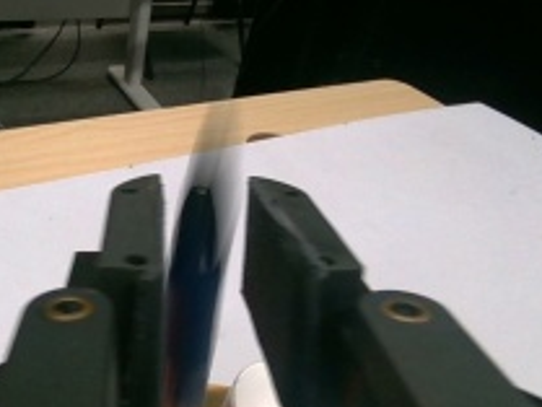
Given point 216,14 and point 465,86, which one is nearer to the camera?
point 465,86

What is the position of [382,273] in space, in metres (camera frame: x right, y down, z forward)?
(0.063, 0.041, 0.345)

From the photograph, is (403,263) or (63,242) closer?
(63,242)

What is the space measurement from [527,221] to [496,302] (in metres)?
0.106

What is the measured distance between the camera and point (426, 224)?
15.72 inches

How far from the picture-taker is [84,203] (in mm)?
324

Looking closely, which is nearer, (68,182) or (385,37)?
(68,182)

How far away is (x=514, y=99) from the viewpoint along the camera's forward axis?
3.367 feet

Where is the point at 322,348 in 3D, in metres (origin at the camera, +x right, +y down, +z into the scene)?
(0.007, 0.021, 0.082)

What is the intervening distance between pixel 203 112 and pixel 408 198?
18.5cm

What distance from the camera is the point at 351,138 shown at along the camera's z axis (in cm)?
47.2

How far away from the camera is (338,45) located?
1.266 meters

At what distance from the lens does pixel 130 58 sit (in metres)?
1.689

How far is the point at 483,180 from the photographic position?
0.468 metres

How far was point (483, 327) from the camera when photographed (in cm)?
33.0

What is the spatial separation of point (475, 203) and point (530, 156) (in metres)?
0.120

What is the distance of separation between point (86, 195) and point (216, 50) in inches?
75.96
